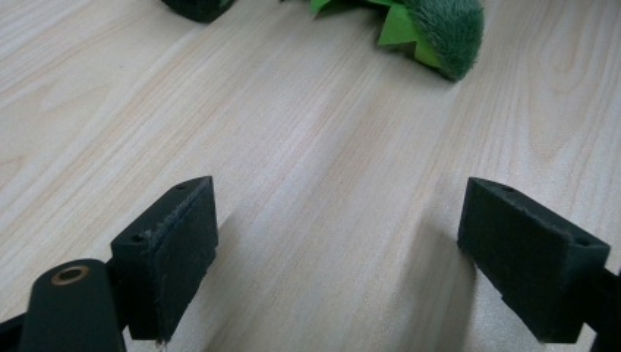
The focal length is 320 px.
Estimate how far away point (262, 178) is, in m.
0.114
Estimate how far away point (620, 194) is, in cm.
11.2
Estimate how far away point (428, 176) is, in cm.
11.5
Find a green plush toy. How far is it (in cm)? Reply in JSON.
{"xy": [437, 24], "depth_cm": 12.0}
